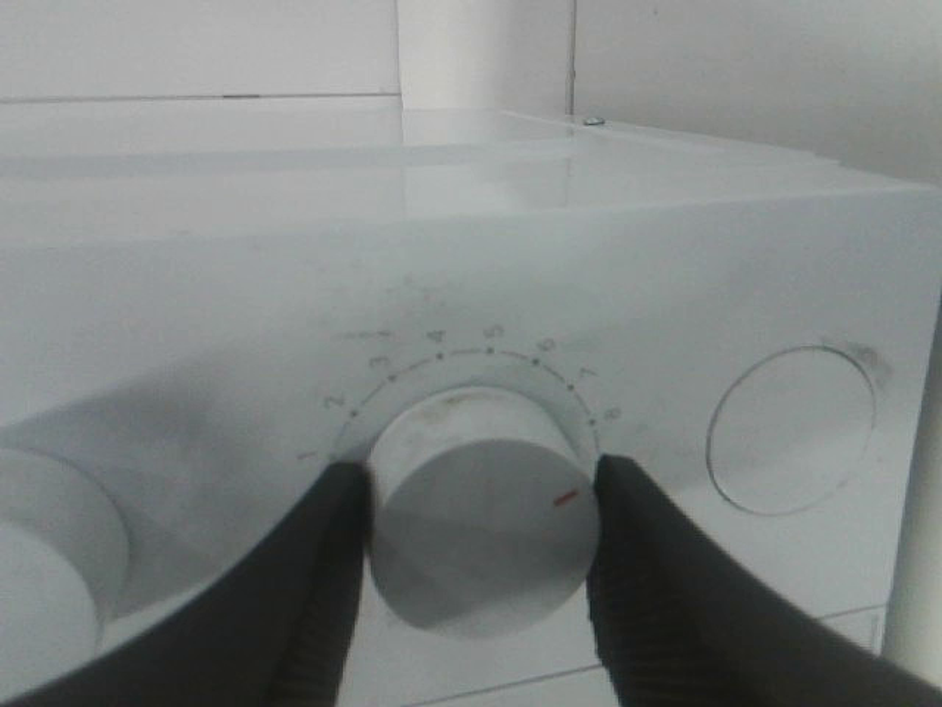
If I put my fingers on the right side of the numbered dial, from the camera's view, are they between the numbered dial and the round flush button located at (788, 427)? yes
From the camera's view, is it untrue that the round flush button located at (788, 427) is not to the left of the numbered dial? no
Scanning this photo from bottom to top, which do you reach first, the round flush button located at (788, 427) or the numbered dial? the numbered dial
